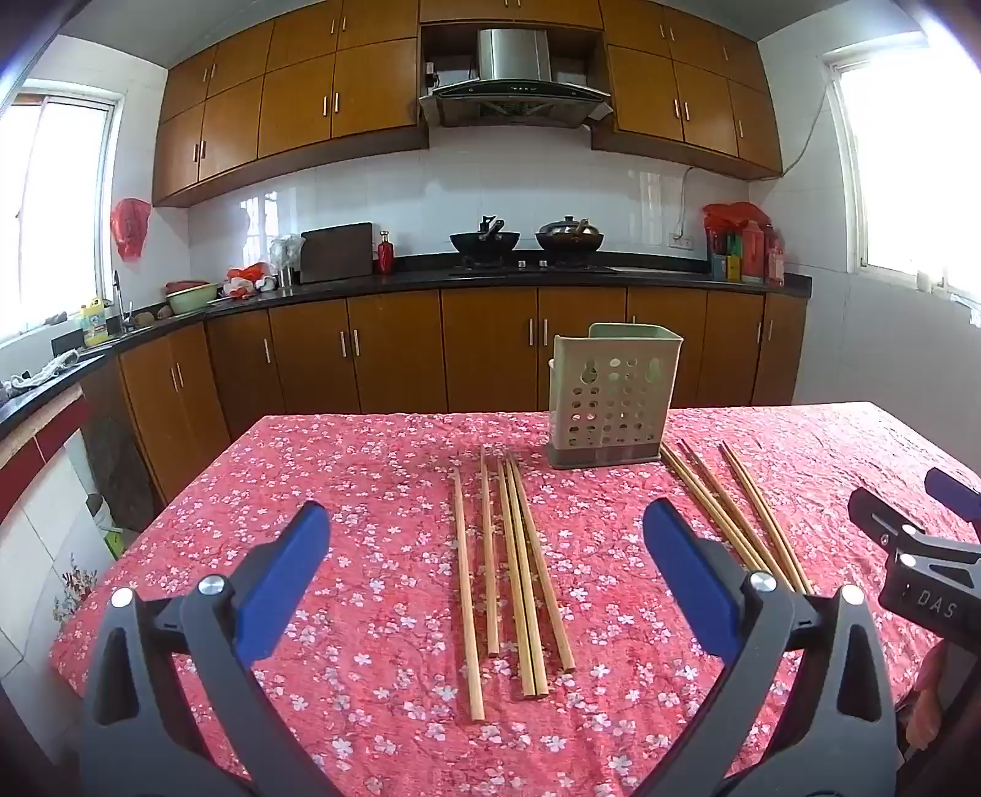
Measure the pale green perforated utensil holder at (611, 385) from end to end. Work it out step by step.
True span: about 15.4 cm
Endpoints: (612, 465), (617, 324)
Span in the image = sqrt((617 - 612)^2 + (465 - 324)^2) = 141 px
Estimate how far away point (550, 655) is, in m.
0.189
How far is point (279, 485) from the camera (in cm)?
35.6
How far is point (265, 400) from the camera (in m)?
1.511
